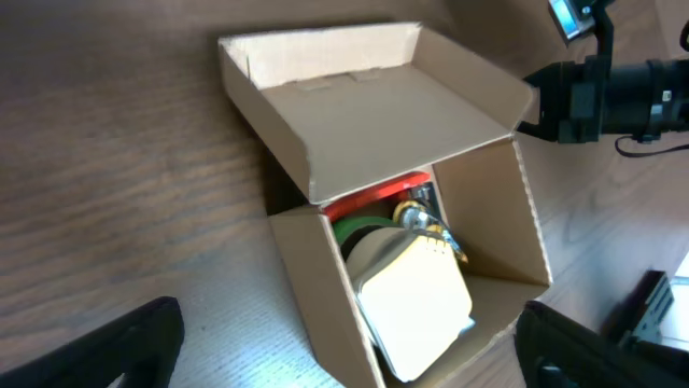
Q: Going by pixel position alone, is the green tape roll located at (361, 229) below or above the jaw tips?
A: above
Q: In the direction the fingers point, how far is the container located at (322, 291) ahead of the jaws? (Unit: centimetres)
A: 10.8 centimetres
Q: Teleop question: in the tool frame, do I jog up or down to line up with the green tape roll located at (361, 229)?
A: down
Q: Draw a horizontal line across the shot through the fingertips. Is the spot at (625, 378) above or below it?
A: below
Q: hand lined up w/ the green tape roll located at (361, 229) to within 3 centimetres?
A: no
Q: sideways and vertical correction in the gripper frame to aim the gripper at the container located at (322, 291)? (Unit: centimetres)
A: 1.5 centimetres to the left / 8.6 centimetres down
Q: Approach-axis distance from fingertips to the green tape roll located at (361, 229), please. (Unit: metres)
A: 0.152 metres
